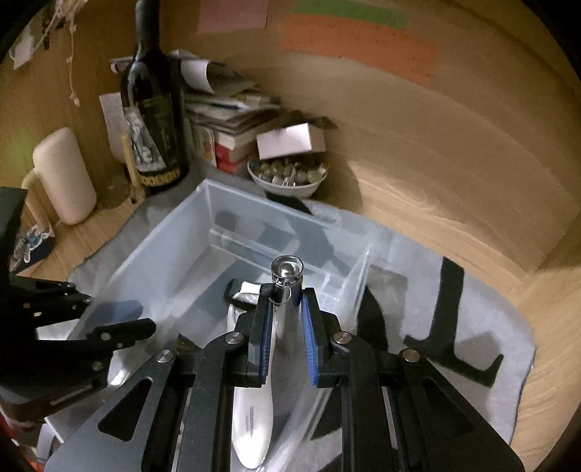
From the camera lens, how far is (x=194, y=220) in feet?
0.656

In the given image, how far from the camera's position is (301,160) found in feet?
0.948

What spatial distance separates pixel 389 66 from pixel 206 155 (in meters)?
0.274

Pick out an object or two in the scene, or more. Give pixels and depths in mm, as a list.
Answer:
- bin (145, 251): 149 mm
- silver metal cylinder (287, 287): 107 mm

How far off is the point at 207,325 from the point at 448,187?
1.114 ft

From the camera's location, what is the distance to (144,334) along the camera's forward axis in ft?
0.451

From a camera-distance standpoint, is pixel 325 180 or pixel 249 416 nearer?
pixel 249 416

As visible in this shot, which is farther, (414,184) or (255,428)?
(414,184)

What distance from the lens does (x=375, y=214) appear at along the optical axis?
33.6 centimetres

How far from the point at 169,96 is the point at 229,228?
0.168 m

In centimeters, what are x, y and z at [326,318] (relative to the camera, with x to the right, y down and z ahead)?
(1.9, 3.5, 9.3)

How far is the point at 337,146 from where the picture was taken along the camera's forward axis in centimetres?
30.1

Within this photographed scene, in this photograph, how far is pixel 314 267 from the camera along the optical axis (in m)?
0.214

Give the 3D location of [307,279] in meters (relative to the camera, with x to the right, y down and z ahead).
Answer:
(0.023, 0.039, 0.223)

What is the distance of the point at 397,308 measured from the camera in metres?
0.212

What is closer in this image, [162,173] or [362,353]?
[362,353]

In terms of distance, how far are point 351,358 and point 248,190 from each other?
242 millimetres

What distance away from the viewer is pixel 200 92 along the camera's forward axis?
0.797 ft
